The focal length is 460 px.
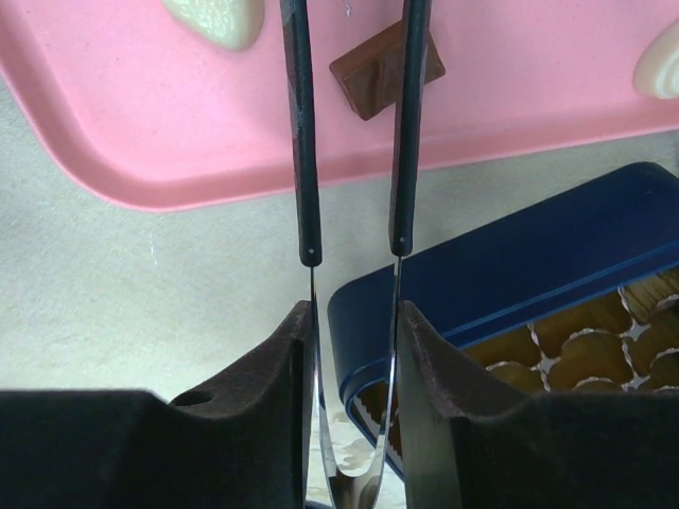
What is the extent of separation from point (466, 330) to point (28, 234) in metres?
0.185

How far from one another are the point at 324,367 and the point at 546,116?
178 millimetres

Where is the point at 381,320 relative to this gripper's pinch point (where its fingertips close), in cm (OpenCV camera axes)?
(1.4, 1.2, 5.8)

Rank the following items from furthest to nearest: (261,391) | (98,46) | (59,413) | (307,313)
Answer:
1. (98,46)
2. (307,313)
3. (261,391)
4. (59,413)

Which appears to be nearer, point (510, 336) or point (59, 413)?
point (59, 413)

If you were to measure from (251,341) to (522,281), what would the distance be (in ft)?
0.474

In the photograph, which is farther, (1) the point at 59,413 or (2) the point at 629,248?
(2) the point at 629,248

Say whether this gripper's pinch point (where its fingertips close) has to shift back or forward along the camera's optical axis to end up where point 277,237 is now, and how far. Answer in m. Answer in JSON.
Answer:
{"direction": "forward", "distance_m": 0.062}

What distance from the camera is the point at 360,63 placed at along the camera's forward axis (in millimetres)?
154

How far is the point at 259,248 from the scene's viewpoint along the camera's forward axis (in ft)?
0.703

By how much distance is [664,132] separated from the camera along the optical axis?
20.1 cm

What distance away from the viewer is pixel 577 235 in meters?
0.195

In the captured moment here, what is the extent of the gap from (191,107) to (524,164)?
141 mm

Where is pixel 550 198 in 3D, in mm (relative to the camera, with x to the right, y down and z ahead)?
(101, -27, 216)

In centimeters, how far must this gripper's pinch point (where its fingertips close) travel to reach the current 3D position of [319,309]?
9.7

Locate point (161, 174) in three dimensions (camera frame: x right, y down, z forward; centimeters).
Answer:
(-6.9, -3.1, 18.3)

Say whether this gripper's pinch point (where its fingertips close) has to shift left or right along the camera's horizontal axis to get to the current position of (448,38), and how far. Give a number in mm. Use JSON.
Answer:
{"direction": "right", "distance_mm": 33}

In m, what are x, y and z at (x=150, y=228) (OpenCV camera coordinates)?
(-0.081, -0.011, 0.200)

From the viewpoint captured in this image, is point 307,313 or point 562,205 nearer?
point 307,313

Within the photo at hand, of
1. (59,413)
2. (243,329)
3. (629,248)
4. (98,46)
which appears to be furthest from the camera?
(243,329)

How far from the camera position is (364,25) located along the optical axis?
0.516 feet

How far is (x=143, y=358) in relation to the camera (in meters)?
0.251

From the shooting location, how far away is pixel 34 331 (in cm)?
22.9

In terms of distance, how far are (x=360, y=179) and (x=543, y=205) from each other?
0.313 feet

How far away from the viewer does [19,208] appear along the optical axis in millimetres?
187

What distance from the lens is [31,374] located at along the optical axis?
0.813 feet

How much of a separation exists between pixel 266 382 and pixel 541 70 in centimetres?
15.9
